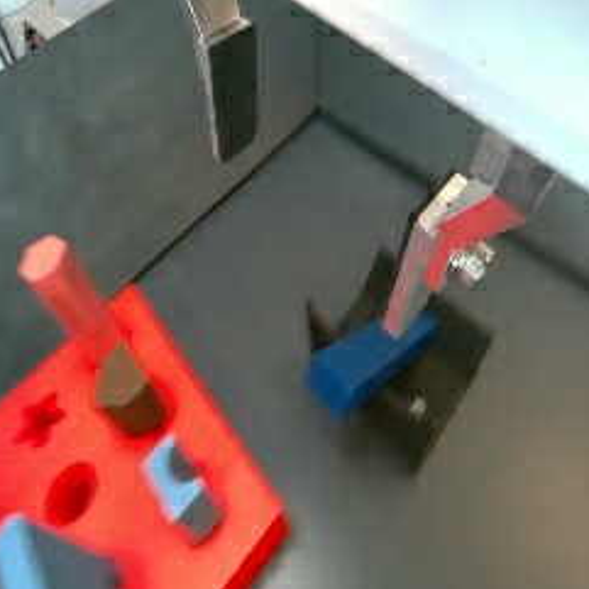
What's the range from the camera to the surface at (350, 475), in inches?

Somewhere near 12.8 in.

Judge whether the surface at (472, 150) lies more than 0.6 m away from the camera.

no

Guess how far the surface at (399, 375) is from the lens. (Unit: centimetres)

About 35.2 cm from the camera.

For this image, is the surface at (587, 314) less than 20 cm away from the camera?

no

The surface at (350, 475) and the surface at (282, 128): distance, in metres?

I get 0.353 m.

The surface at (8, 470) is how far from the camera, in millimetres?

About 304 mm from the camera.

